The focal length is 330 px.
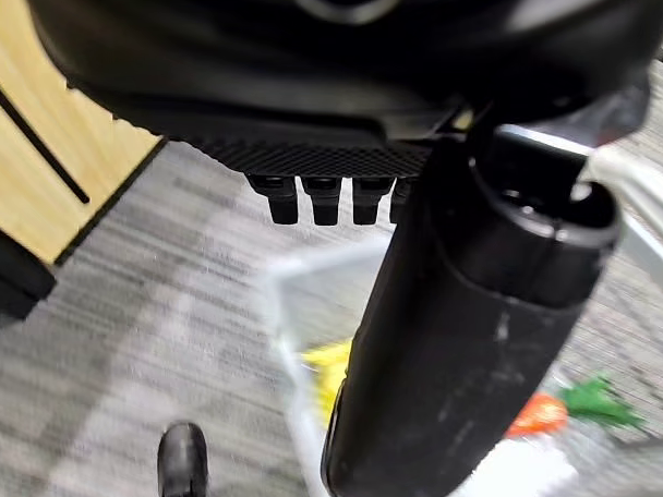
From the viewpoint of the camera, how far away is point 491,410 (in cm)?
6.0

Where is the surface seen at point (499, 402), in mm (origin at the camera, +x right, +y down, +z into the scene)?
(31, 29, 59)

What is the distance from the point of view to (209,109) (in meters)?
0.057

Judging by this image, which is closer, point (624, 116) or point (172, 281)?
point (624, 116)

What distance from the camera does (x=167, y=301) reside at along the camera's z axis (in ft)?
2.204

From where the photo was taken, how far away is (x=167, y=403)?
1.959 ft

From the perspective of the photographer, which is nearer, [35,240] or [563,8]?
[563,8]

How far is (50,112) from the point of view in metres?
0.483

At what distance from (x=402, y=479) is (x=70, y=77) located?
0.103m

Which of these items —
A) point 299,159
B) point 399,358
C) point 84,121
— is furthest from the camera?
point 84,121

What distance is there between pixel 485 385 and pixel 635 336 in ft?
3.713

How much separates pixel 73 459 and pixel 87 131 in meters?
0.523

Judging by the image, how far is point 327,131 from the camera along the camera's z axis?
5.9 cm

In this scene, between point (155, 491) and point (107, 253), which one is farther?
point (107, 253)

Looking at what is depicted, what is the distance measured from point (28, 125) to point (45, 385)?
415 millimetres

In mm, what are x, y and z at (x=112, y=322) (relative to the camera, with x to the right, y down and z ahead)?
(-402, 137, 638)

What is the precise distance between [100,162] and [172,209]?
0.173 meters

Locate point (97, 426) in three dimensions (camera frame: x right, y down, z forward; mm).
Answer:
(-387, 297, 567)

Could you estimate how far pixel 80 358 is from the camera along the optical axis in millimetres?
604

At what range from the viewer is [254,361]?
65.1 centimetres

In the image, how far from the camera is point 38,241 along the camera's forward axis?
552 millimetres

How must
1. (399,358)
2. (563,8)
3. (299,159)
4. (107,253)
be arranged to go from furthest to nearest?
(107,253) → (299,159) → (399,358) → (563,8)

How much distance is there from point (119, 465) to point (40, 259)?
1.184 ft
